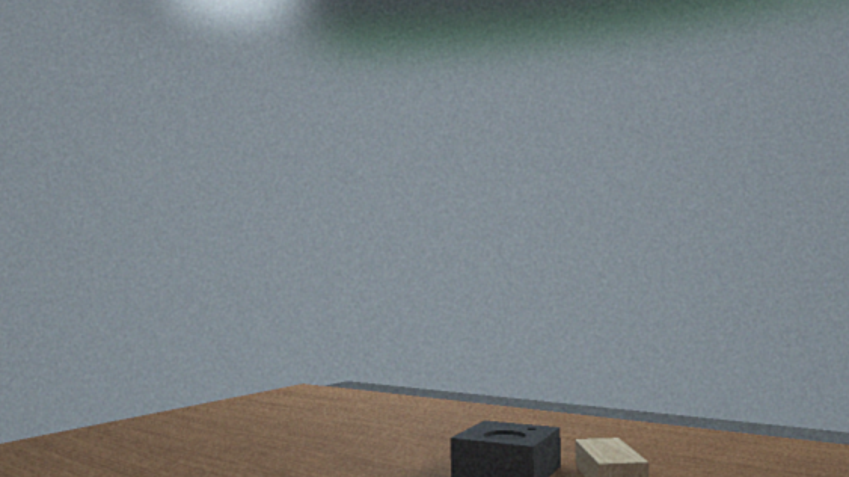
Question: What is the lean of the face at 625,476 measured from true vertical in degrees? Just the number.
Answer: 0

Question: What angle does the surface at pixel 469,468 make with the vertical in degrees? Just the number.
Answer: 0

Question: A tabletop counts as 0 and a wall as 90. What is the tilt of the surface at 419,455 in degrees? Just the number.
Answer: 0

